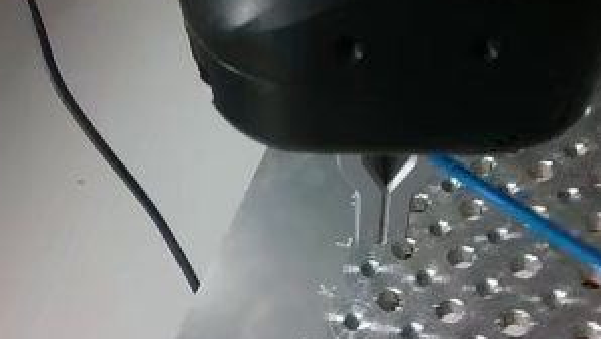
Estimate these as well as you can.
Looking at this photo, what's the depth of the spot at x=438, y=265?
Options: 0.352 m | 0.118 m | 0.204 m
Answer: 0.204 m
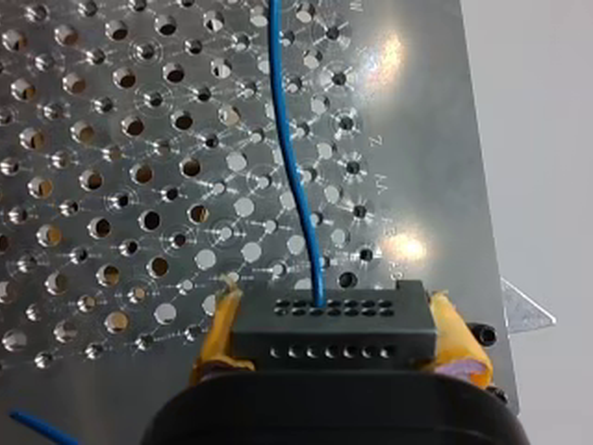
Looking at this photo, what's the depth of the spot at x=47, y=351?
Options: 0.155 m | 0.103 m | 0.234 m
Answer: 0.234 m
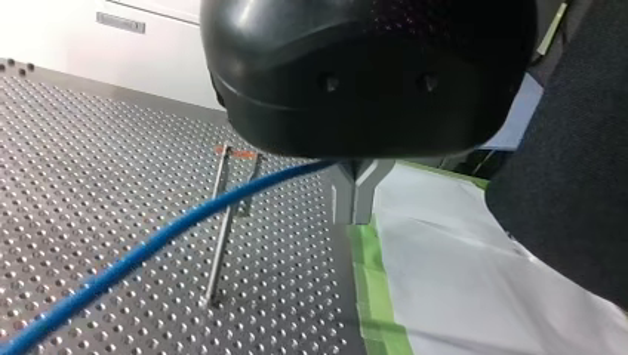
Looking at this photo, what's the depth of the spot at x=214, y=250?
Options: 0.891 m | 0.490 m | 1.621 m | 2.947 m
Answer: 0.490 m
